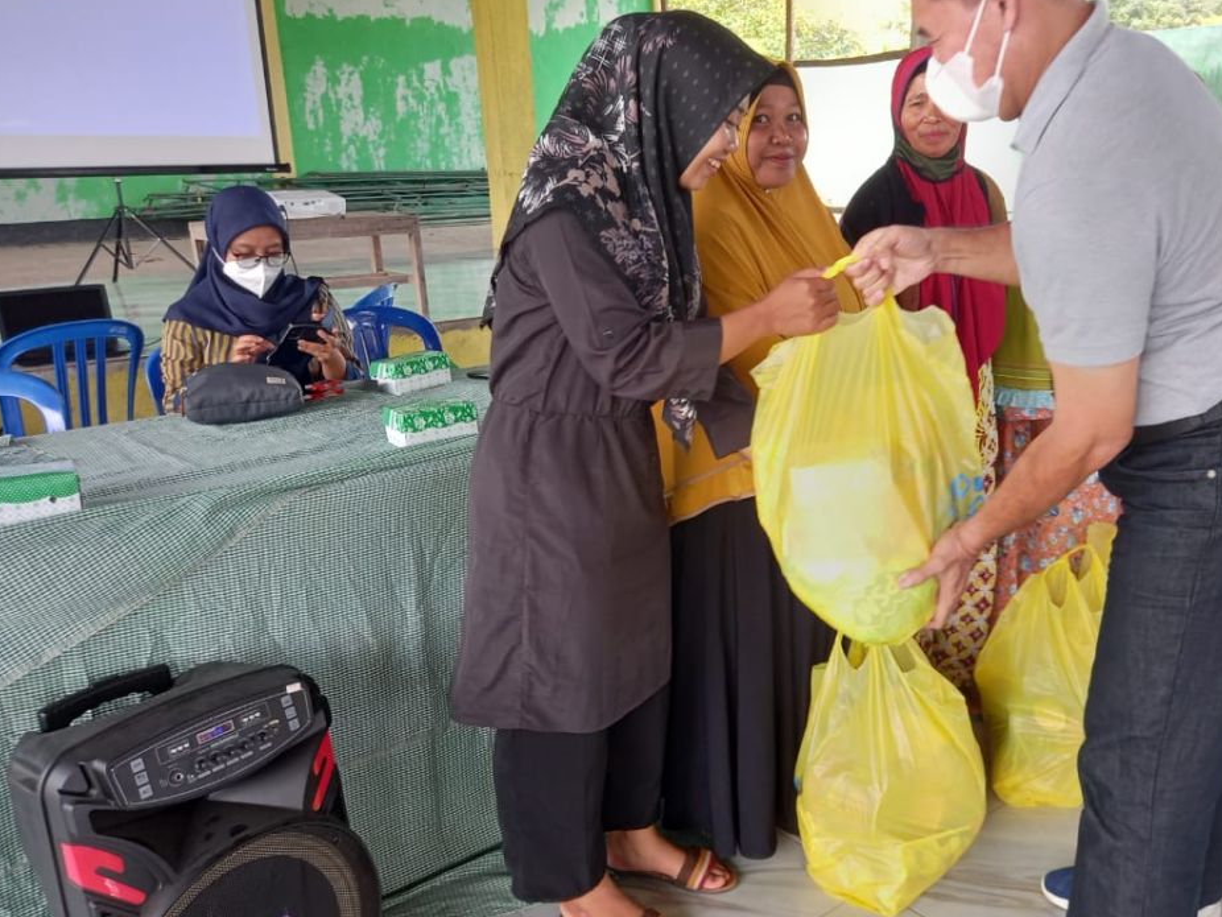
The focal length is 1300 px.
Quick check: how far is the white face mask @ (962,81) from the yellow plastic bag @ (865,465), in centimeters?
approx 51.9 cm

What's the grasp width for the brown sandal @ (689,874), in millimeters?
Close to 77 mm.

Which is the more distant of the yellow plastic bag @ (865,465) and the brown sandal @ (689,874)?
The brown sandal is farther.

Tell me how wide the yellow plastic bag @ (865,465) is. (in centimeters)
I'd say 30.8 cm.

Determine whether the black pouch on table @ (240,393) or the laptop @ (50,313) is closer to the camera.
It looks like the black pouch on table is nearer.

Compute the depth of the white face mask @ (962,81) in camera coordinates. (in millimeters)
Roughly 1520 mm from the viewpoint.

